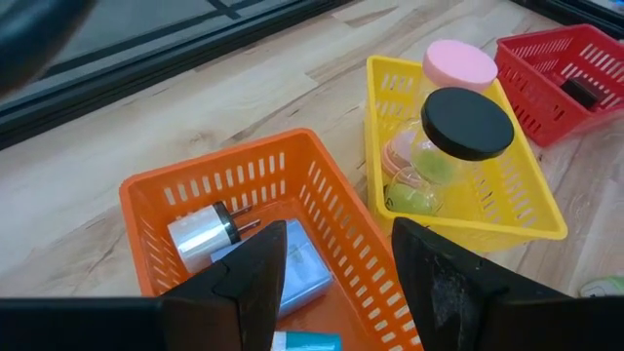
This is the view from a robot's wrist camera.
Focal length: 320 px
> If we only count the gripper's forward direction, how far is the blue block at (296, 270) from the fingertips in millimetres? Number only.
50
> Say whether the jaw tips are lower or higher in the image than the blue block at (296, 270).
higher
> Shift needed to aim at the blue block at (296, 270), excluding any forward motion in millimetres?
20 left; 52 down
